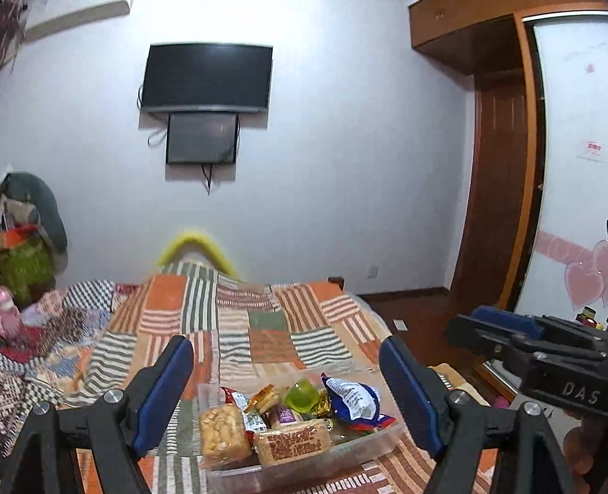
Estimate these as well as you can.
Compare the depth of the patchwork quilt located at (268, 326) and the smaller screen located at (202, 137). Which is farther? The smaller screen.
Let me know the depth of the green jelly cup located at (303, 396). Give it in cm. 36.1 centimetres.
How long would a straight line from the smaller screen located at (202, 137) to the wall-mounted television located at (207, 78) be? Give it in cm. 35.7 centimetres.
